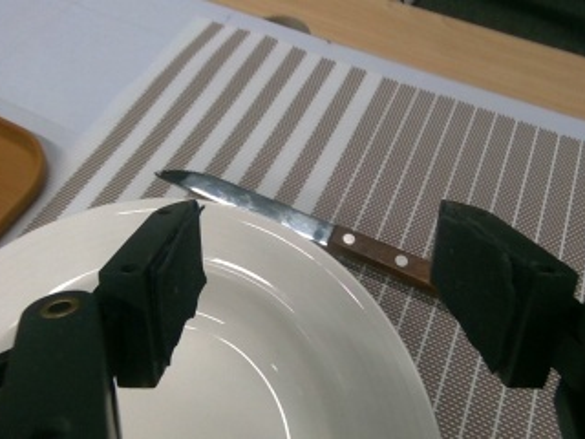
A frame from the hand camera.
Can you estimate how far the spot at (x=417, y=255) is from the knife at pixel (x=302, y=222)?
2.5 in
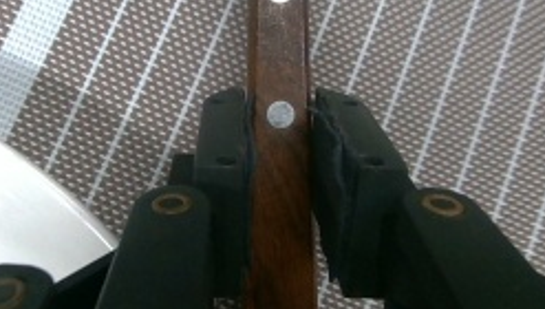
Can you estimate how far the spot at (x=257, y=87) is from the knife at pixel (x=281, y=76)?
0.2 in
